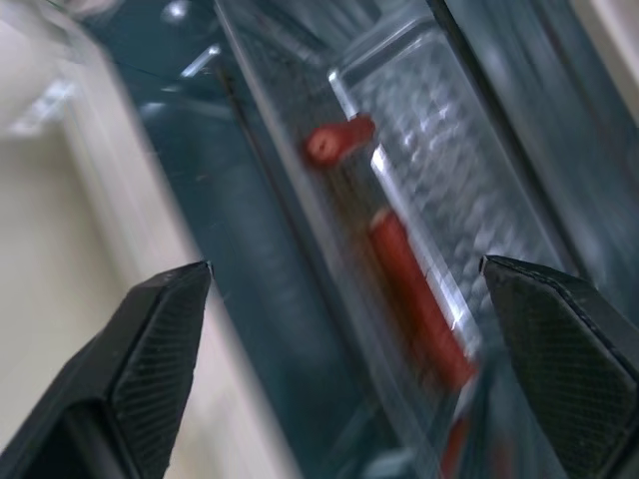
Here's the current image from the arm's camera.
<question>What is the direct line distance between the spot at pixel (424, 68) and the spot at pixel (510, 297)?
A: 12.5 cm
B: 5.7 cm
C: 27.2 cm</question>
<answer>C</answer>
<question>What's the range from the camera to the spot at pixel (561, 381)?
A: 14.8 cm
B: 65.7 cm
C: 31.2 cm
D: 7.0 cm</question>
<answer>D</answer>
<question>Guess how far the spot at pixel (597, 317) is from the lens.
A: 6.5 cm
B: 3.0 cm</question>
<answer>A</answer>
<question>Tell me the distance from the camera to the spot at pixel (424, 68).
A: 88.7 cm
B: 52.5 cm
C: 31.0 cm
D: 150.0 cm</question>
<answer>C</answer>
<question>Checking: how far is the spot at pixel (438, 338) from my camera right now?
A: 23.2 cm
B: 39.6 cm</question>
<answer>A</answer>
